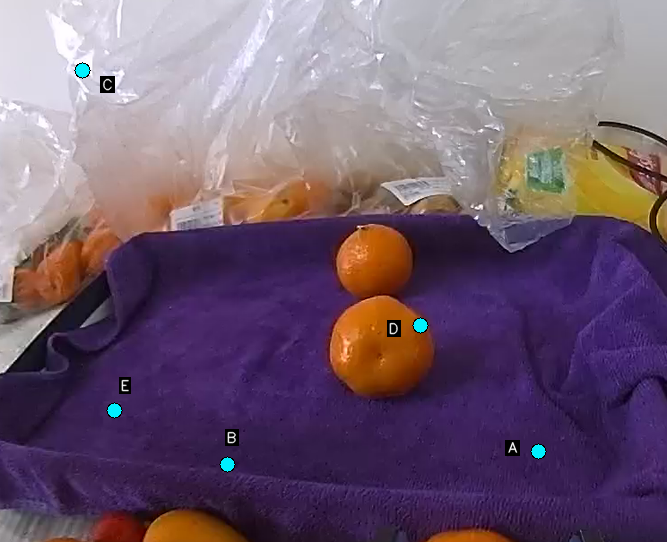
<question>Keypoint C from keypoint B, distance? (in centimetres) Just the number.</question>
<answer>20.8</answer>
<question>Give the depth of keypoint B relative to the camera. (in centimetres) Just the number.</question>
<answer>22.4</answer>
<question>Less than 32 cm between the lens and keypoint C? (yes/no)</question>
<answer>yes</answer>
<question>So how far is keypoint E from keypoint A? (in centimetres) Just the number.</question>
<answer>21.5</answer>
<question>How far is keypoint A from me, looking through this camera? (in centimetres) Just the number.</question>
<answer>19.0</answer>
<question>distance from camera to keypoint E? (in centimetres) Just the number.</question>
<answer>27.5</answer>
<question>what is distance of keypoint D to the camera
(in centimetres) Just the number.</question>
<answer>22.7</answer>
